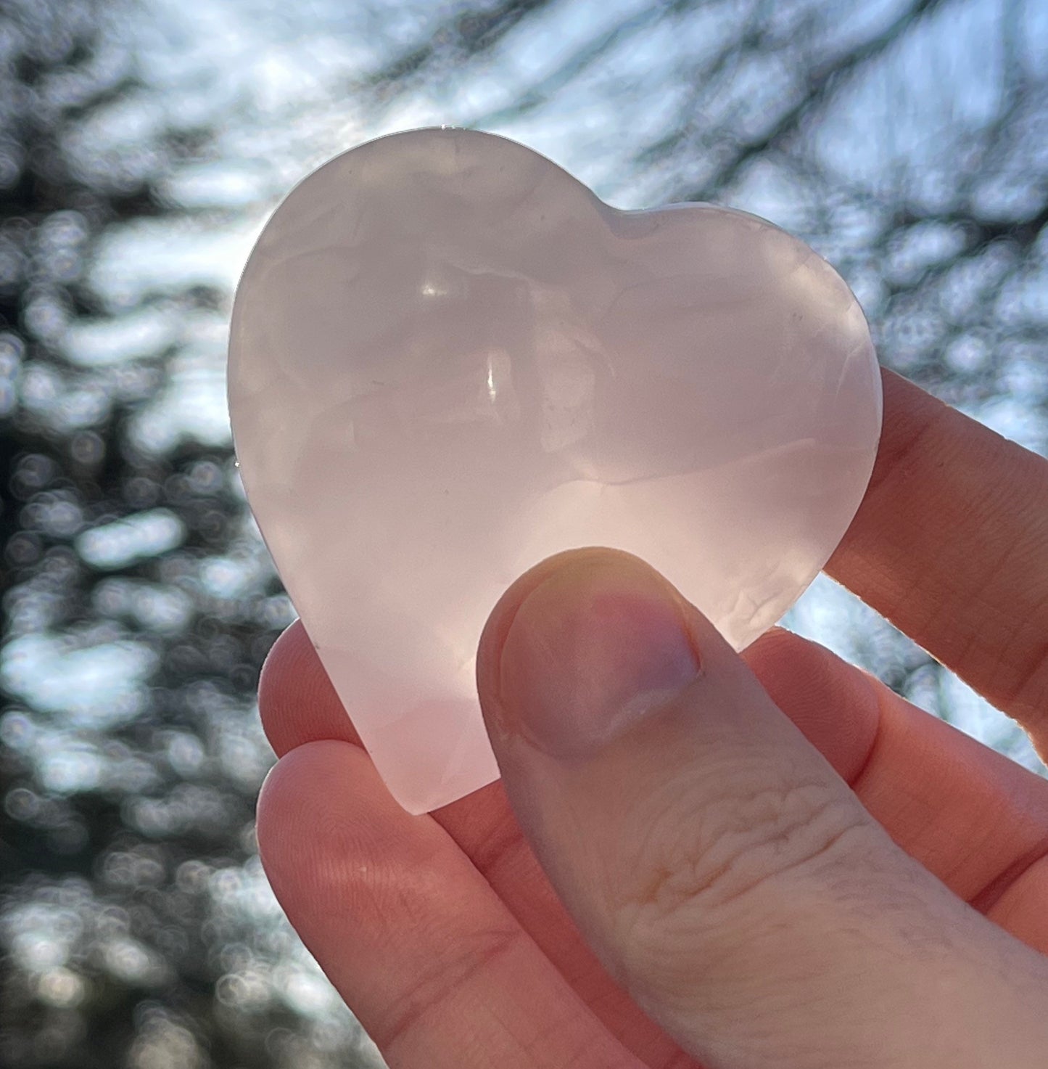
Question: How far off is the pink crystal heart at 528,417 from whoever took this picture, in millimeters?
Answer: 152

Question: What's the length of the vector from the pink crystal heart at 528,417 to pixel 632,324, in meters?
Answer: 0.013

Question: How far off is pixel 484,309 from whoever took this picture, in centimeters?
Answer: 15.1

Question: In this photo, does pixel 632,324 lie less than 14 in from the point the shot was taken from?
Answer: Yep.

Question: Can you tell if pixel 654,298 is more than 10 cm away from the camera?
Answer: Yep.

